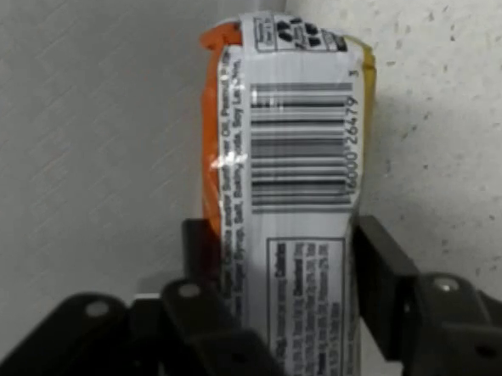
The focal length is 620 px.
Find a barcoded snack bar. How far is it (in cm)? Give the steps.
Position in the image: (289, 84)
Edges: (203, 205), (357, 205)
Size in pixels = 357 - 203 = 154 px
Physical size ~ 3.9 cm
Depth = focal length * physical size / size in pixels = 620 * 3.9 / 154 = 15.7 cm
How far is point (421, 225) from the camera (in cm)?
25.4
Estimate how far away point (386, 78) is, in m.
0.24
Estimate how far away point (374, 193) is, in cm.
25.1
